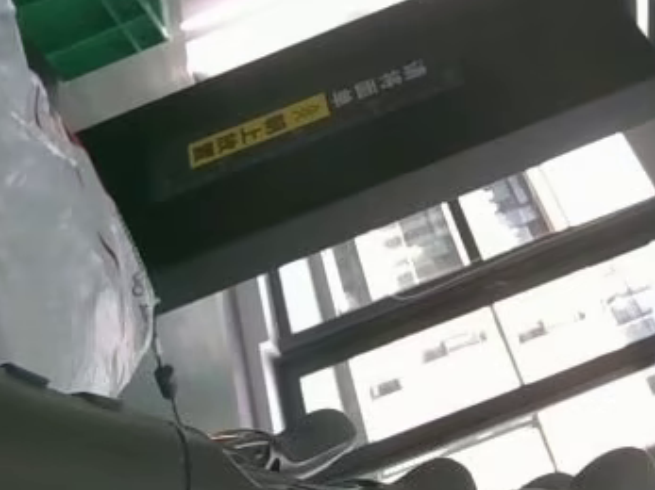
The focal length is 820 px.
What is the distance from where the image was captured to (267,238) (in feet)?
1.45

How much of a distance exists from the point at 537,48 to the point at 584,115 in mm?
52

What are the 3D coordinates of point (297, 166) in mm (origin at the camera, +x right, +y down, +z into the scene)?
(-14, -43, 453)

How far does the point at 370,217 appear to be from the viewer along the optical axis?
438 mm

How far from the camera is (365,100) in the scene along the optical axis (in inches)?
18.19

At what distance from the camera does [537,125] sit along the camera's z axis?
0.42m

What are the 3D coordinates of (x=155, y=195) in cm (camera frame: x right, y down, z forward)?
(-9.4, -2.8, 47.8)

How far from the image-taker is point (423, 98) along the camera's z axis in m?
0.45

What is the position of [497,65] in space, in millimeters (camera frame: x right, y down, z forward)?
(95, -100, 446)

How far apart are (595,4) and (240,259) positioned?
243 mm

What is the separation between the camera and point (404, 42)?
0.48 m

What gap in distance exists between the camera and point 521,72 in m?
0.44

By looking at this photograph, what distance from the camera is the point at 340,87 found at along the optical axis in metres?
0.47

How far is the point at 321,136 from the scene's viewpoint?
0.46 metres
